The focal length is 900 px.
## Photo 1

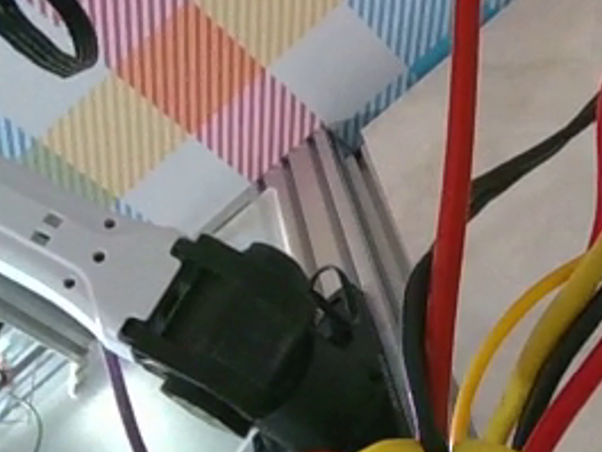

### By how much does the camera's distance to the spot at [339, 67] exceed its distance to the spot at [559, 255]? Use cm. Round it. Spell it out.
Twenty-six centimetres.

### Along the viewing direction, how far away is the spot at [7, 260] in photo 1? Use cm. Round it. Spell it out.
Forty-five centimetres.

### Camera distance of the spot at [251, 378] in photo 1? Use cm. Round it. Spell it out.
Forty-five centimetres.

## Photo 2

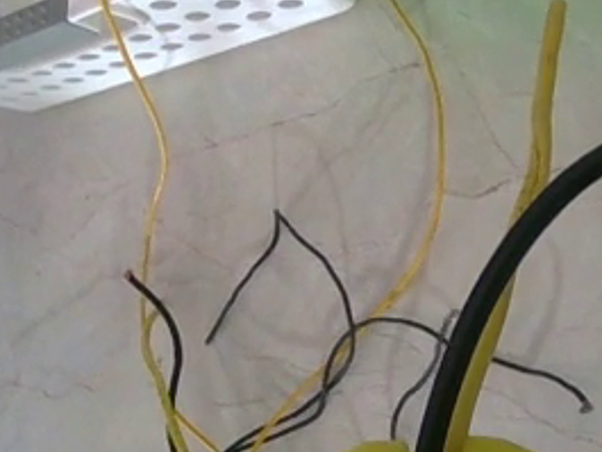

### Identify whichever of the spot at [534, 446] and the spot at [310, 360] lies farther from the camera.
The spot at [310, 360].

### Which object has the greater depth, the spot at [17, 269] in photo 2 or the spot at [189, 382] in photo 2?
The spot at [17, 269] in photo 2.

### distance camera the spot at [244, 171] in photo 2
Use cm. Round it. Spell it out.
Thirty-five centimetres.

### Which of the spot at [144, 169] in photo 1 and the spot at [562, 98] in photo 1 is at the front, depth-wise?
The spot at [562, 98] in photo 1.

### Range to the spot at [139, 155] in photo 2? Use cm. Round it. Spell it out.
Thirty-nine centimetres.

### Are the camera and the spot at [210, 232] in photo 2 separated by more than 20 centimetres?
Yep.

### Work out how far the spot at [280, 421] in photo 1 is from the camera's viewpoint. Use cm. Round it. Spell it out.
Forty-eight centimetres.

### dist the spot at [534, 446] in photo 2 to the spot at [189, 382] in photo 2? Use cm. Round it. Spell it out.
Fourteen centimetres.

